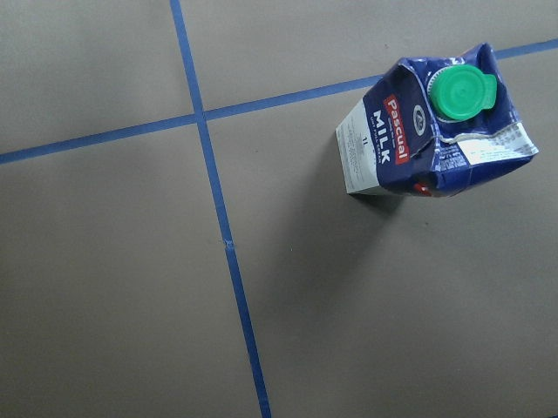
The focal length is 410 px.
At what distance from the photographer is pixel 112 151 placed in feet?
1.341

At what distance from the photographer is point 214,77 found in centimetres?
41.3

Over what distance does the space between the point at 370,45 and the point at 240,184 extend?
197mm

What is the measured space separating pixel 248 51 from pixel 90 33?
160 millimetres

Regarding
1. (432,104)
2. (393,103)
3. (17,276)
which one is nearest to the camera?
(432,104)

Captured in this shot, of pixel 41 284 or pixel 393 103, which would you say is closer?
pixel 393 103

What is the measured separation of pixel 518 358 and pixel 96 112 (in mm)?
506

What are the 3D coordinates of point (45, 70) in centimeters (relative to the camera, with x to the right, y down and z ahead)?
(-23.5, -14.1, 40.6)

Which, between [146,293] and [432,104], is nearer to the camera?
[432,104]

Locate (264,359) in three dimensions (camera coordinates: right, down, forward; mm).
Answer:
(-15, 151, 415)

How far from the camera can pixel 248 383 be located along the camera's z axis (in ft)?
1.359

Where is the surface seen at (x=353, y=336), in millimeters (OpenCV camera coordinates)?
(77, 130, 419)

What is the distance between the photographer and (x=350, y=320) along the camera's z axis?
16.49 inches

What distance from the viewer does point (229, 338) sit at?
0.413 metres

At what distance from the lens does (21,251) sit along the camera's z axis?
40.4 centimetres

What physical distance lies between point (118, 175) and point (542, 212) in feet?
1.454

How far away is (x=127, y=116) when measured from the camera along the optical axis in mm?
409

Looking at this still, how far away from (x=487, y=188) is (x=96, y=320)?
0.425m

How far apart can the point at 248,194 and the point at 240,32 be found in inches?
6.53

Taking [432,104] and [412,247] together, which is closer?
[432,104]

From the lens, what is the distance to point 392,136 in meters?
0.283

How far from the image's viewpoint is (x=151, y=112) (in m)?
0.410

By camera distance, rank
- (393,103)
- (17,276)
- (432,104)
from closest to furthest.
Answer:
(432,104) → (393,103) → (17,276)
